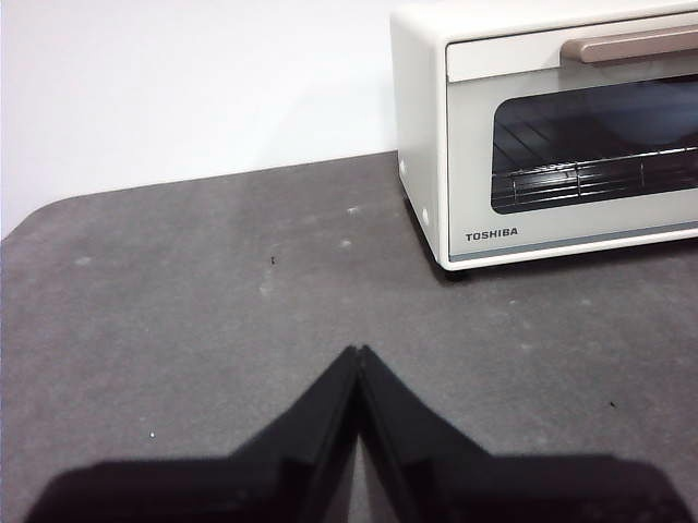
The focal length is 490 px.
Relative to my fingertips, how far to the side is the beige handle at pixel x=677, y=38? Estimate: 192 mm to the right.
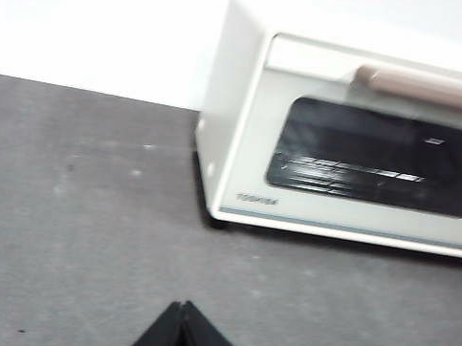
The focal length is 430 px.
Relative to my fingertips, how far to the side is the beige handle at pixel x=443, y=91? Estimate: 202 mm to the right.
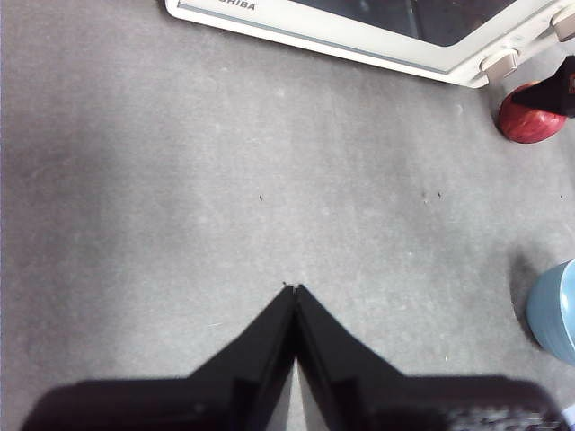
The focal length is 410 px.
Relative to my fingertips, how far to the side is the blue bowl at pixel x=552, y=295? Estimate: 268 mm to the right.
